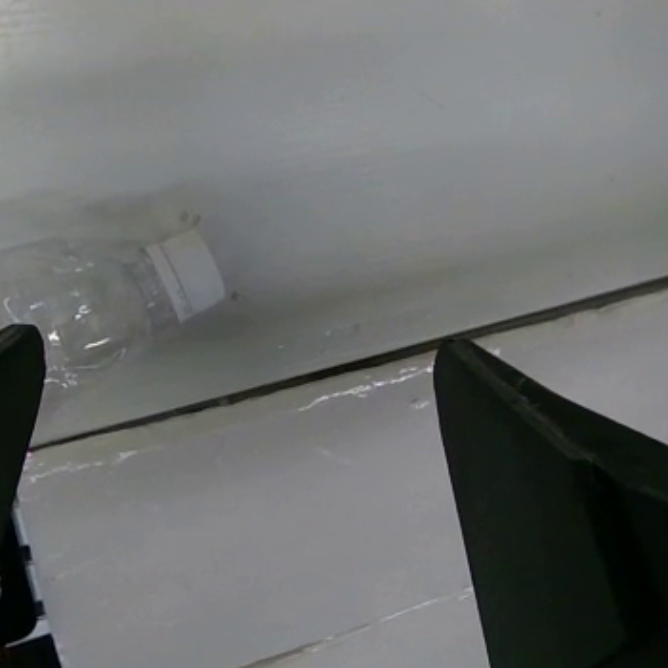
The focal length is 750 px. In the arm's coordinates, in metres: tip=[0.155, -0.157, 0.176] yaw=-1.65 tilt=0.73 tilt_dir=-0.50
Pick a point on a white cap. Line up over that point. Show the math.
White cap: pixel (184, 275)
Spot straight below the gripper: (108, 216)
Error right in the image ≈ 0.020 m
Error up in the image ≈ -0.016 m
Image right, in the arm's axes = (cos(yaw), sin(yaw)) = (cos(-1.65), sin(-1.65)) = (-0.079, -0.997)
Image up, in the arm's axes = (-sin(yaw), cos(yaw)) = (0.997, -0.079)
Move = error right · image right + error up · image up = 0.020 · (-0.079, -0.997) + (-0.016) · (0.997, -0.079) = (-0.018, -0.019) m
Goal = tip + move = (0.155, -0.157) + (-0.018, -0.019) = (0.137, -0.176) m
Distance to move = √((-0.018)² + (-0.019)²) = 0.026 m
Lined up already (within 0.02 m)? 0.026 ≥ 0.02, so no
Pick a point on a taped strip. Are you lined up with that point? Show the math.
Taped strip: pixel (285, 542)
Spot straight below the gripper: (108, 216)
Error right in the image ≈ 0.079 m
Error up in the image ≈ -0.166 m
Image right, in the arm's axes = (cos(yaw), sin(yaw)) = (cos(-1.65), sin(-1.65)) = (-0.079, -0.997)
Image up, in the arm's axes = (-sin(yaw), cos(yaw)) = (0.997, -0.079)
Move = error right · image right + error up · image up = 0.079 · (-0.079, -0.997) + (-0.166) · (0.997, -0.079) = (-0.172, -0.066) m
Goal = tip + move = (0.155, -0.157) + (-0.172, -0.066) = (-0.017, -0.223) m
Distance to move = √((-0.172)² + (-0.066)²) = 0.184 m
Lined up (within 0.02 m)? 0.184 ≥ 0.02, so no
